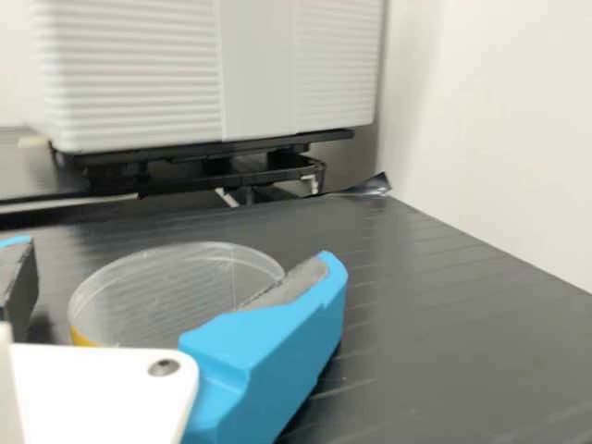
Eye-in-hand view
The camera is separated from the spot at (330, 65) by 15.5in.
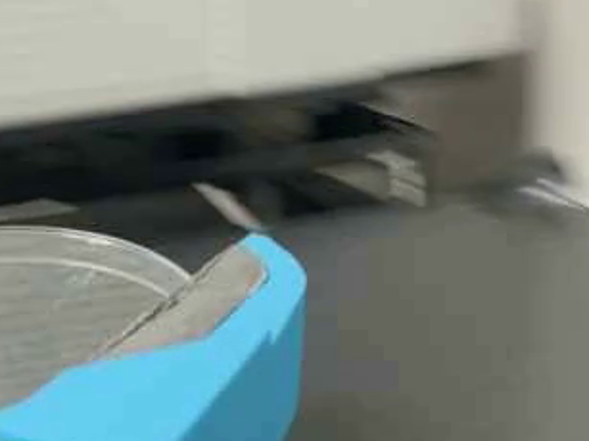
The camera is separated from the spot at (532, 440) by 8.4in.
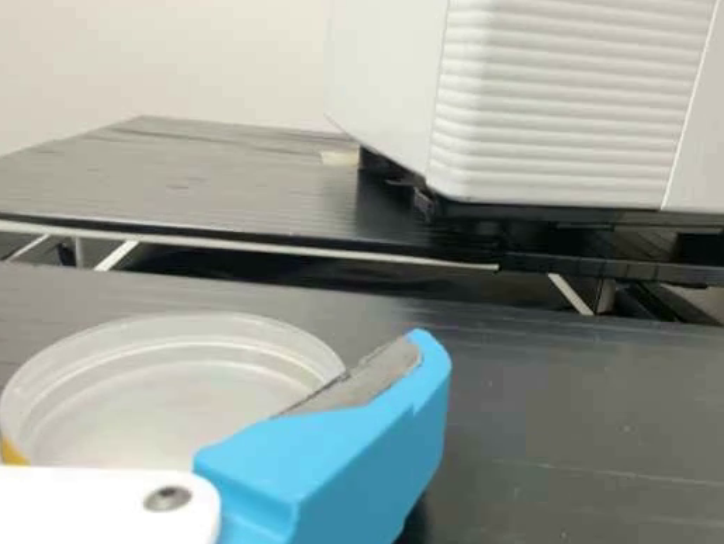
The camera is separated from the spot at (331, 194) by 20.2in.
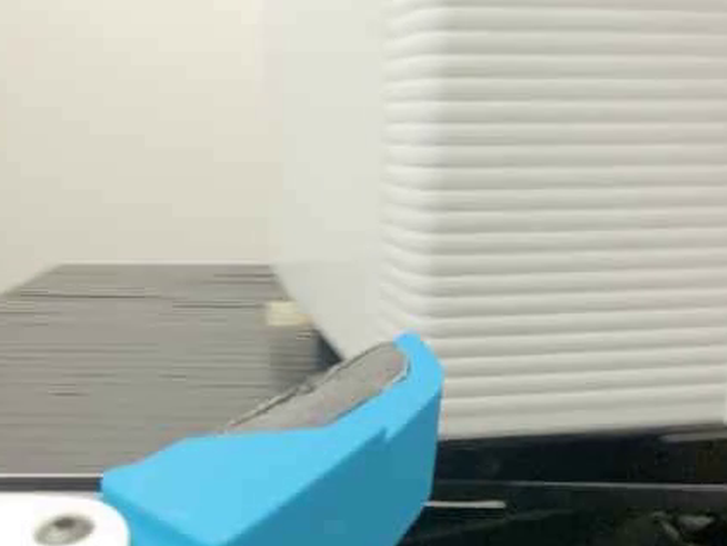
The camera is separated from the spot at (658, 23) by 10.2in.
